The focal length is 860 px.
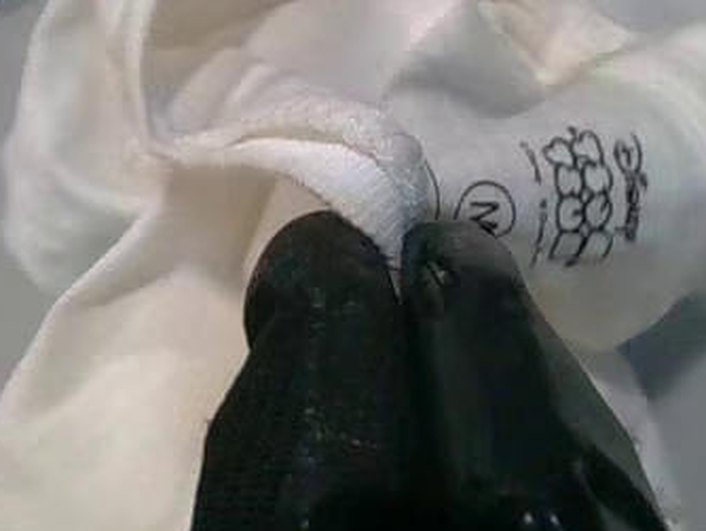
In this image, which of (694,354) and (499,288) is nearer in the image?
(499,288)

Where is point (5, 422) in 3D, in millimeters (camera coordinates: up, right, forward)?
(-25, -56, 137)

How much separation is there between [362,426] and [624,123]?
73 mm

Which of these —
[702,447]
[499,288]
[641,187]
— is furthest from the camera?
[702,447]

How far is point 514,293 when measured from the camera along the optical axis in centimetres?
7.4

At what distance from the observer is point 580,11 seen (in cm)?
15.8

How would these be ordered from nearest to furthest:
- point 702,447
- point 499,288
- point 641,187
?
1. point 499,288
2. point 641,187
3. point 702,447

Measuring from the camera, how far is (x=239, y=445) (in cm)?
6.5

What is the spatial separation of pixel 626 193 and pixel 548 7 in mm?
54

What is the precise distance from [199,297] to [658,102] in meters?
0.072

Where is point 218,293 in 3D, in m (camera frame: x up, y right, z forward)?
(-0.004, -0.019, 0.122)

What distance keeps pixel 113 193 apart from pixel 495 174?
6.5 centimetres

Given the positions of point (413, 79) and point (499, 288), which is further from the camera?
point (413, 79)

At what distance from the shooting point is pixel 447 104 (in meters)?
0.129

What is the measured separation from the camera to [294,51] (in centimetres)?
14.1

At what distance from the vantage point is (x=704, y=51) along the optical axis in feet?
0.427

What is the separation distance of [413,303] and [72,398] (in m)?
0.077

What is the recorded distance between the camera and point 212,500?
0.207 ft

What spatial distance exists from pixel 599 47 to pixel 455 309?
0.331 feet

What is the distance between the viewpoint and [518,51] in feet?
0.491

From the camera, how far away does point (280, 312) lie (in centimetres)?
7.3

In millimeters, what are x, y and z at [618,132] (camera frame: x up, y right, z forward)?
(18, 36, 116)

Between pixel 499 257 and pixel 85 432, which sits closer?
pixel 499 257
